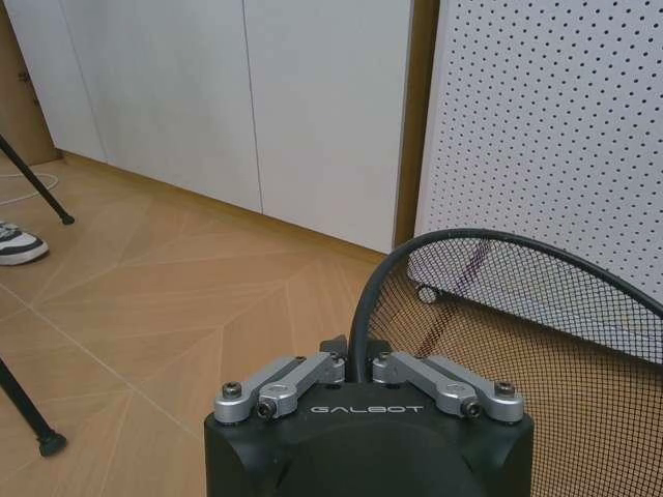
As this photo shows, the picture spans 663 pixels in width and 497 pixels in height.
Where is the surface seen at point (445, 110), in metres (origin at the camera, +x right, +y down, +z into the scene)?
(0.192, -0.245, 0.693)

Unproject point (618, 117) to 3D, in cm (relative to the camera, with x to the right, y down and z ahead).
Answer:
(39.8, -18.9, 56.1)

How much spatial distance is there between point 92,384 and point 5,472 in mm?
163

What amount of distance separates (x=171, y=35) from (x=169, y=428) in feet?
3.112

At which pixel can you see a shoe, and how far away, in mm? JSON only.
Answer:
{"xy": [17, 246], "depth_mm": 1039}

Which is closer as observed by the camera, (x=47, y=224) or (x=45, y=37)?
(x=47, y=224)

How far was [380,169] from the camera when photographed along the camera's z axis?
2.793ft

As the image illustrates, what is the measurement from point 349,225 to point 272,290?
236mm

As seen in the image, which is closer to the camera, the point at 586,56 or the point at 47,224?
the point at 586,56

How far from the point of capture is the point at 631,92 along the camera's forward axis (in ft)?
1.781

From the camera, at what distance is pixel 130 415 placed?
0.650 meters

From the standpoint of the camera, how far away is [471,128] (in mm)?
681

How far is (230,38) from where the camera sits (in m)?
0.937

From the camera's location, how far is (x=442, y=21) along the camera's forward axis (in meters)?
0.646

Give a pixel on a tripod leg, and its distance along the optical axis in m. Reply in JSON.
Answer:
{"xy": [45, 193], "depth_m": 1.156}

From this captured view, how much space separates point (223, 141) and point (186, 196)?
37.4 cm

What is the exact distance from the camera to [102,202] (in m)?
1.404

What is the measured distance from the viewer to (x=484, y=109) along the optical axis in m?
0.657

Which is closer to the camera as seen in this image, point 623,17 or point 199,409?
point 623,17
